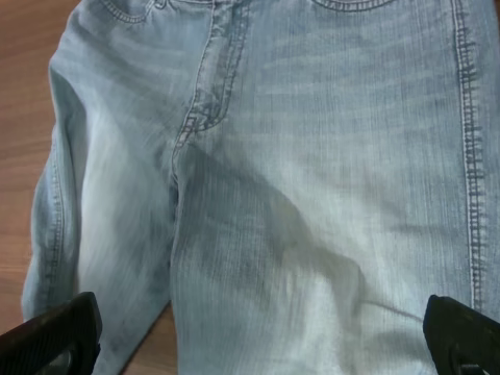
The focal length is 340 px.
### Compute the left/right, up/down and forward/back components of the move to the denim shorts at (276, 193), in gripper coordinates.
right: 0.4cm / down: 5.2cm / forward: 18.4cm

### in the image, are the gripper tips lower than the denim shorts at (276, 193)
yes

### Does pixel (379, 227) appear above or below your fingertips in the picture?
above

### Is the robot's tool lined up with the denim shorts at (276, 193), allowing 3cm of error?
no

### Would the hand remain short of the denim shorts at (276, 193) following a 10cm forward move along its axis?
yes

